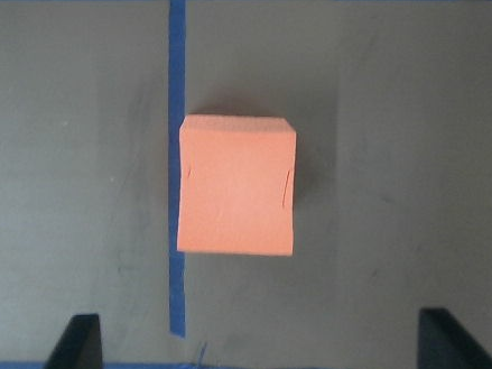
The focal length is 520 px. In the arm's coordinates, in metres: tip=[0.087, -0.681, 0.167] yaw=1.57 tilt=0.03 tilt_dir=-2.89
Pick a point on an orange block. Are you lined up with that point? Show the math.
Orange block: pixel (235, 158)
Where the gripper would land: (244, 234)
Offset right in the image ≈ -0.004 m
Offset up in the image ≈ 0.039 m
Image right, in the arm's axes = (cos(yaw), sin(yaw)) = (cos(1.57), sin(1.57)) = (0.001, 1.000)
Image up, in the arm's axes = (-sin(yaw), cos(yaw)) = (-1.000, 0.001)
Move = offset right × image right + offset up × image up = -0.004 × (0.001, 1.000) + 0.039 × (-1.000, 0.001) = (-0.039, -0.004) m
New position = tip + move = (0.087, -0.681) + (-0.039, -0.004) = (0.048, -0.685) m
Distance to move = √((-0.039)² + (-0.004)²) = 0.039 m
Lined up (within 0.02 m)? 0.039 ≥ 0.02, so no
